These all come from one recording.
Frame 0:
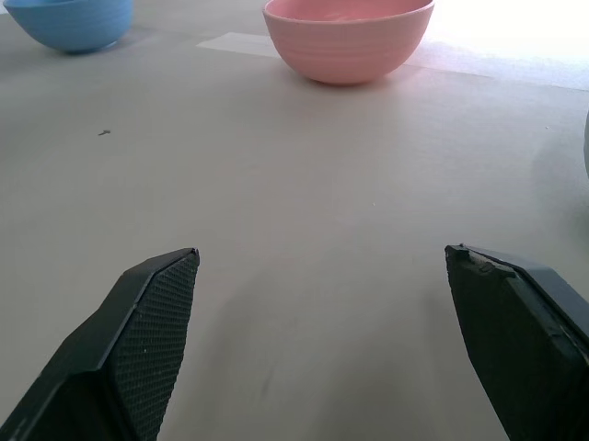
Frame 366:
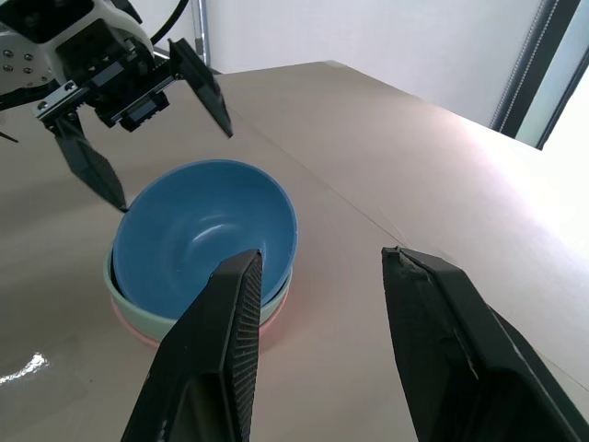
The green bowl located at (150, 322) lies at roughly 9 inches from the camera.
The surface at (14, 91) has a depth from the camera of 10 inches.
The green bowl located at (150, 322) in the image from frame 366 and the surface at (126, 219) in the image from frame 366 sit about 3 inches from each other.
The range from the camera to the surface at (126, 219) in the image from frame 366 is 10 inches.
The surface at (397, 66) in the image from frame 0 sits 11 inches from the camera.
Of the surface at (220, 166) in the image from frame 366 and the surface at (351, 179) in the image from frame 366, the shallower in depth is the surface at (220, 166) in the image from frame 366.
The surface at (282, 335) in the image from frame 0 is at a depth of 5 inches.
